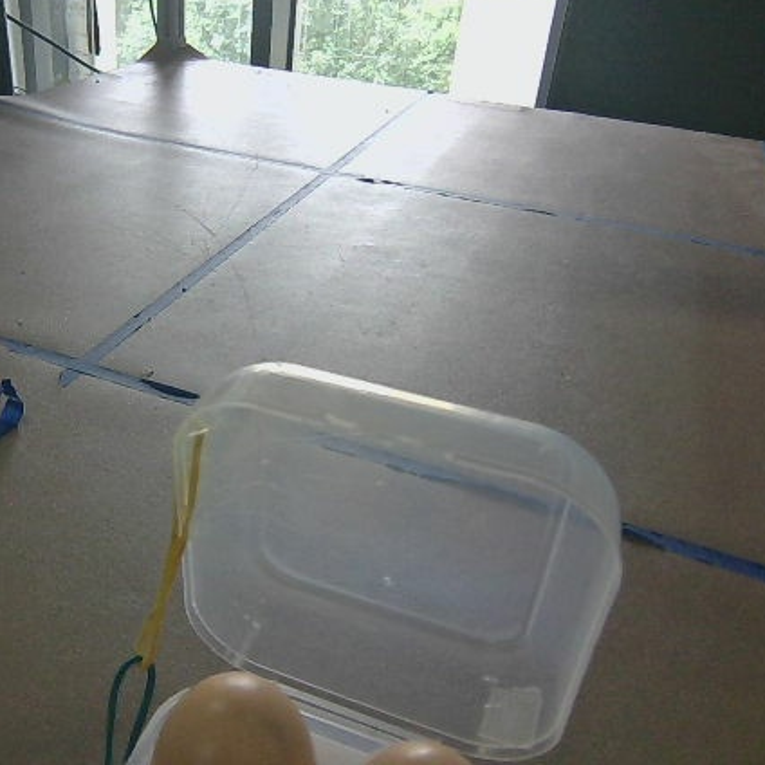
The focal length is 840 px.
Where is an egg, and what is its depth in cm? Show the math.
Location: (235, 718)
Edges: (166, 718), (302, 718)
Size in pixels = 302 - 166 = 136 px
Real size: about 3.4 cm
Depth = focal length * real size / size in pixels = 840 * 3.4 / 136 = 21.0 cm
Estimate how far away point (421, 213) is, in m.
0.71
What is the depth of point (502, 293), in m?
0.58
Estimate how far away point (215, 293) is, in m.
0.55
